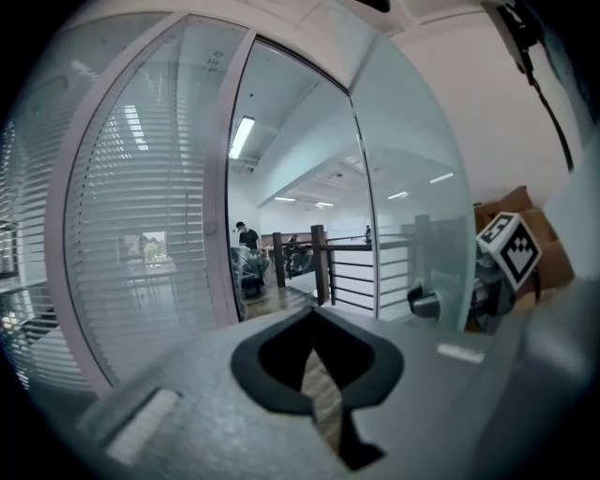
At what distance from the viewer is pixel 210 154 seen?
0.928ft

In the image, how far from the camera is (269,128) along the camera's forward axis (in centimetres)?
235.8

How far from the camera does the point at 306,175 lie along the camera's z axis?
2065 mm

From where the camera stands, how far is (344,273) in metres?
1.588

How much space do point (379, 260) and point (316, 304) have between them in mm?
1493

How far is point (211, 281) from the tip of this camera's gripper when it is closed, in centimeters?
28.1

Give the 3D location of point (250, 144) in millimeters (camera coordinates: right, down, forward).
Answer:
(-1208, -2081, 2716)

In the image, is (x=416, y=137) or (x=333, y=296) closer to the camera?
(x=416, y=137)

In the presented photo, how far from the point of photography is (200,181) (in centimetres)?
27.4

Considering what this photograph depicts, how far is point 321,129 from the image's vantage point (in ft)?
5.401

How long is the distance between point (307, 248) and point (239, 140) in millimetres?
2766

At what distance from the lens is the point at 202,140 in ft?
0.887

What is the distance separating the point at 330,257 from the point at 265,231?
8.116 ft

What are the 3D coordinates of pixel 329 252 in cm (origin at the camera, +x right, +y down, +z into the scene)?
(31.1, 18.8, 175.6)

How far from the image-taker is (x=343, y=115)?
1349mm

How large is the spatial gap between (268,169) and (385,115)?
267.0cm

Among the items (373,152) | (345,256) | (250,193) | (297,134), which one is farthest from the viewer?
(250,193)

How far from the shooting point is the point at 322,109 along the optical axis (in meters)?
1.570

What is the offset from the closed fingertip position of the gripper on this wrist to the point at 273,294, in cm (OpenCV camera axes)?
(-58.8, 99.9, 235.1)

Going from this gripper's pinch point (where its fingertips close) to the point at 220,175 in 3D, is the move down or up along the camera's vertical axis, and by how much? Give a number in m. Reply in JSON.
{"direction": "up", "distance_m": 0.203}

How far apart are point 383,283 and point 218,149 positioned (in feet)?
3.335

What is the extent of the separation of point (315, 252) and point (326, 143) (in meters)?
1.442

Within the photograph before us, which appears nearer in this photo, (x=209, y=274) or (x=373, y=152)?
(x=209, y=274)

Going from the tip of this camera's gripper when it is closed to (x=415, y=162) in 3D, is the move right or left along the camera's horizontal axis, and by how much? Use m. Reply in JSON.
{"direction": "right", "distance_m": 0.585}

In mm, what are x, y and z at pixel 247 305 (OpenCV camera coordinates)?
(-907, 1079, 2043)

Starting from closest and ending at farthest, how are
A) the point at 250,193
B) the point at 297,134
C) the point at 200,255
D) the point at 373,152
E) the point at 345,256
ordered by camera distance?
the point at 200,255, the point at 373,152, the point at 345,256, the point at 297,134, the point at 250,193

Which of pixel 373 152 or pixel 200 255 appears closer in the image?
pixel 200 255
